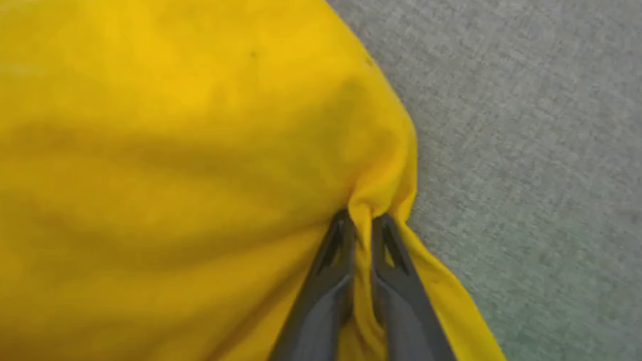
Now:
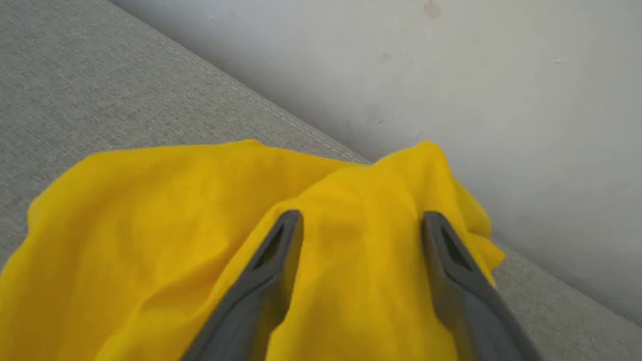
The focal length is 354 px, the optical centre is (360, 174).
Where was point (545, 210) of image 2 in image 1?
out of view
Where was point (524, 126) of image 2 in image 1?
out of view
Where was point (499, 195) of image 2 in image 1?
out of view
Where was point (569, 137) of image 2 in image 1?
out of view
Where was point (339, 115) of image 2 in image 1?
out of view
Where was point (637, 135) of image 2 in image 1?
out of view
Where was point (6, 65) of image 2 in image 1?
out of view
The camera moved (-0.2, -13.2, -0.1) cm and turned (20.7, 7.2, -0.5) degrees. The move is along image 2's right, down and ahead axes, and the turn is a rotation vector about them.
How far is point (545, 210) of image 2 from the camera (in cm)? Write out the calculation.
Same point in image 1: out of view, so can't triangulate
Depth by eye ≈ 25.4 cm
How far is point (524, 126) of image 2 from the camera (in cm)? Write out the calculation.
Same point in image 1: out of view, so can't triangulate
Depth by eye ≈ 21.1 cm
